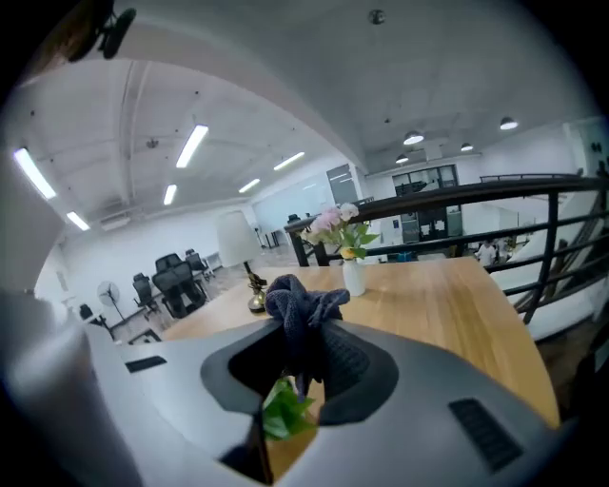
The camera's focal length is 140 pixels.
Of the cloth at [299, 309] and point [393, 152], the lower depth value goes to the cloth at [299, 309].
Between point [349, 235] and point [225, 319], the one lying at greater depth is point [225, 319].
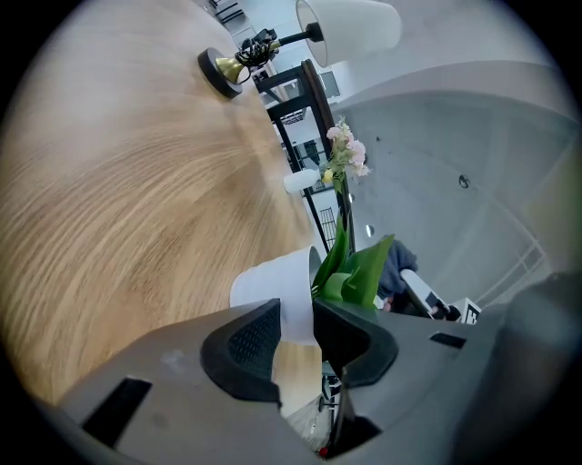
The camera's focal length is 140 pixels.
Of point [231, 202] and the white pot at [278, 291], the lower depth value goes to the white pot at [278, 291].
Between point [239, 177] and point [376, 135], the one lying at greater depth is point [376, 135].
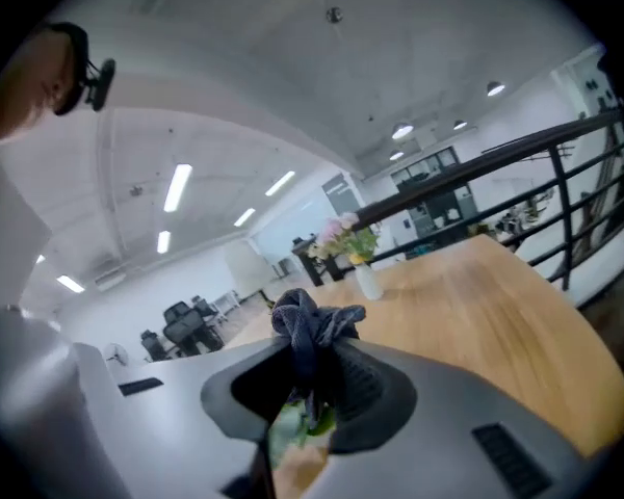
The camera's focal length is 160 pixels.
Of point [187, 182] and the cloth at [312, 326], the lower depth value goes to the cloth at [312, 326].
Between point [225, 171] and point [345, 188], the one lying at greater depth is point [345, 188].
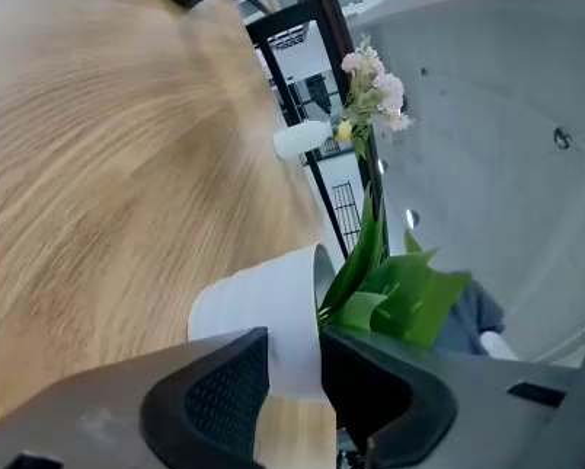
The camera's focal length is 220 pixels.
Of point [443, 98] and the small white pot at [271, 319], the lower depth value goes to the small white pot at [271, 319].
Between point [290, 283] and point [438, 143], the one lying at greater depth is point [438, 143].
